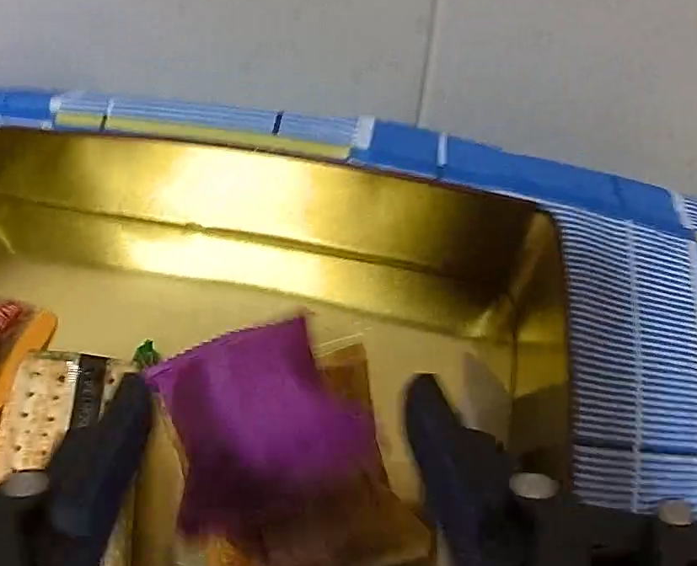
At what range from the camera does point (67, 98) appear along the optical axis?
0.904 feet

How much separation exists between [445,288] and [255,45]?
16.2cm

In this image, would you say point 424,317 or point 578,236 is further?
point 578,236

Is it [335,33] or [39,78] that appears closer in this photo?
[335,33]

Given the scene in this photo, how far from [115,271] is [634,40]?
26.3 centimetres

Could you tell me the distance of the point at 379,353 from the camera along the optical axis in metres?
0.183

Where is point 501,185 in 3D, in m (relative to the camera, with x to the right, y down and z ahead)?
(0.071, -0.043, 0.225)

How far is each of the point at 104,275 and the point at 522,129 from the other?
225mm

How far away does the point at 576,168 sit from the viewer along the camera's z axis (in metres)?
0.236

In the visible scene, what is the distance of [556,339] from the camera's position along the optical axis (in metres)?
0.139

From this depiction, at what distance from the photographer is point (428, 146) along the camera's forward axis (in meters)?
0.235

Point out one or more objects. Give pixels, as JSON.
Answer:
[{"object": "purple packet", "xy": [272, 434]}]

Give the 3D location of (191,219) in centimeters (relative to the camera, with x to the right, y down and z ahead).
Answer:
(-6.3, -2.5, 19.9)

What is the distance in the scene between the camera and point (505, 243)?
171 millimetres

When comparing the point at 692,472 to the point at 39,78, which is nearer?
the point at 692,472

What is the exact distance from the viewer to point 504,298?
18.9 centimetres

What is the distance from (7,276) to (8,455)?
97 millimetres

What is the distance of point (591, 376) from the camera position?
0.592ft
